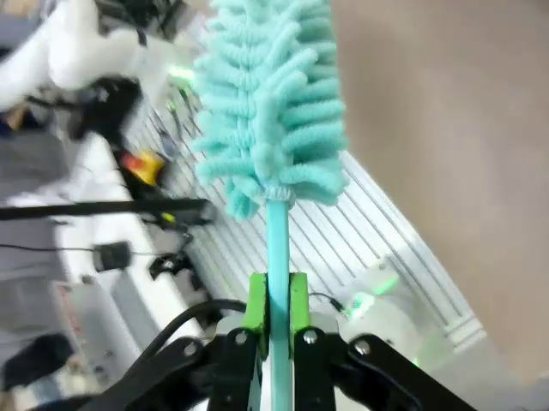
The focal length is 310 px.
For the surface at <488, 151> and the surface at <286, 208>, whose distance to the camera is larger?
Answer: the surface at <488, 151>
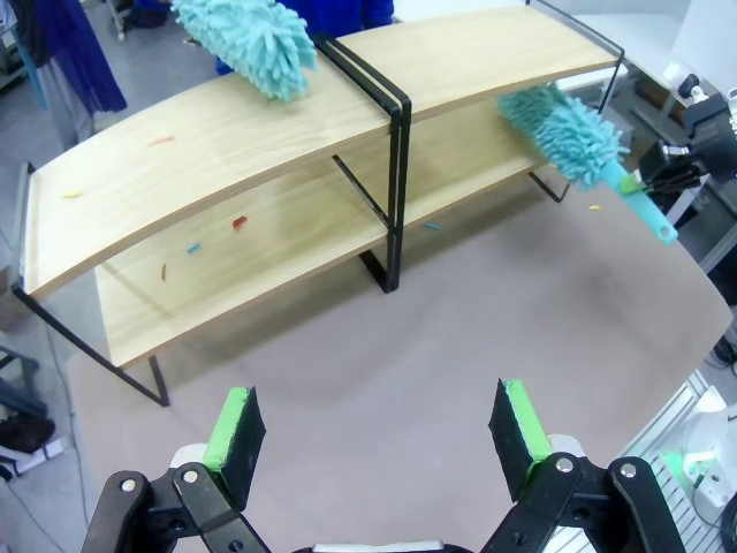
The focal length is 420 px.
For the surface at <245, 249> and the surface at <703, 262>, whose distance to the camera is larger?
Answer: the surface at <703, 262>
